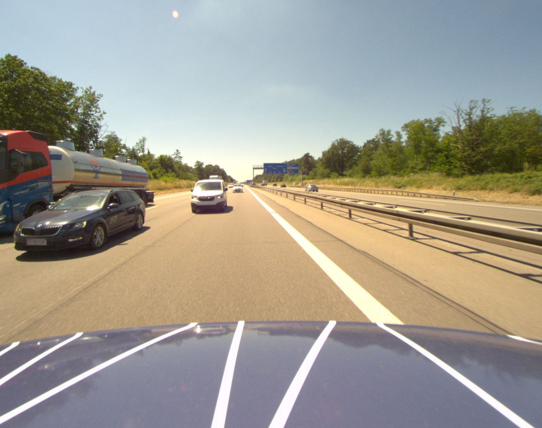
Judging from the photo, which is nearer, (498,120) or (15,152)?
(15,152)

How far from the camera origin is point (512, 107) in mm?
61503

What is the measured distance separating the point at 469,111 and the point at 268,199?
186ft

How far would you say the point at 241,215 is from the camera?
13.1 metres

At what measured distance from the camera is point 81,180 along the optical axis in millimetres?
11630

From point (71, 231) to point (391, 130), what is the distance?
7656 cm

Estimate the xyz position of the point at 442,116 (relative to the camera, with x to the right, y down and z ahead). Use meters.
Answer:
(35.95, -21.27, 60.79)

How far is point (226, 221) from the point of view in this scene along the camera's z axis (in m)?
11.5

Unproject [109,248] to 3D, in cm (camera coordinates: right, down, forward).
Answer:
(-440, 93, 688)

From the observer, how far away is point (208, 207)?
536 inches

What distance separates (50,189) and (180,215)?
5.86 meters

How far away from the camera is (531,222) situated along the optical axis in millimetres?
12792

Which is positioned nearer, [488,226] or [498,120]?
[488,226]

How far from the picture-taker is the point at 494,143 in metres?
50.6

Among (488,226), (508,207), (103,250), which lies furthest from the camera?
(508,207)

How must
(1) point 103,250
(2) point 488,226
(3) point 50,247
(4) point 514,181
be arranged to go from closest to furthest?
(3) point 50,247
(1) point 103,250
(2) point 488,226
(4) point 514,181

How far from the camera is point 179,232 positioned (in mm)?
9051

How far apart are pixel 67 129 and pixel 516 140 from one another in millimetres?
69769

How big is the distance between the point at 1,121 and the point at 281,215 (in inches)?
1385

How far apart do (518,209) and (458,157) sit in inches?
1918

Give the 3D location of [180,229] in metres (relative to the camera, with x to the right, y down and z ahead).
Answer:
(-3.44, 0.57, 9.72)

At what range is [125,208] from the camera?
7.85m

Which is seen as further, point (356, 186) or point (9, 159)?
point (356, 186)
